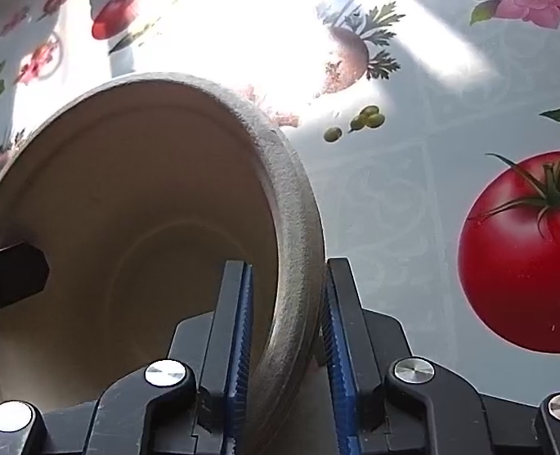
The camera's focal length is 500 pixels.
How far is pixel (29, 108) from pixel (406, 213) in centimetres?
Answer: 32.2cm.
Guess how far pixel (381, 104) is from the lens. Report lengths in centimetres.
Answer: 19.8cm.
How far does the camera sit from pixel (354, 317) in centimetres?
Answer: 10.0cm.
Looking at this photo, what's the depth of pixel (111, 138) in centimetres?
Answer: 16.8cm.
